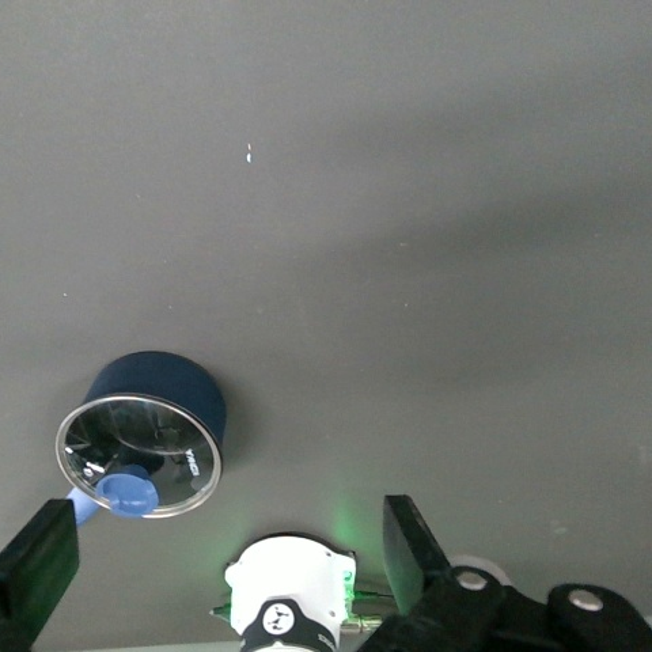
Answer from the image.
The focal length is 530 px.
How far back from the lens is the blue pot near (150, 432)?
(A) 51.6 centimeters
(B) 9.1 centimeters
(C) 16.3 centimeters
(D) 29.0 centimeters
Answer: A
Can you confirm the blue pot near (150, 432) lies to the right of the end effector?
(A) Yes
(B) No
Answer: B
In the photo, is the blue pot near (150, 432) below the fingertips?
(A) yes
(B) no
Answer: B
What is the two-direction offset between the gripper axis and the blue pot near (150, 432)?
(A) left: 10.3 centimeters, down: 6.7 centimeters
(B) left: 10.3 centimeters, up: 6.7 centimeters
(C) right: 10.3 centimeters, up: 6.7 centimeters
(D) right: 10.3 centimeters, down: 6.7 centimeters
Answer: A
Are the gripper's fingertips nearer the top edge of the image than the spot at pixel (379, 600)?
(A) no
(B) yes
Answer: B
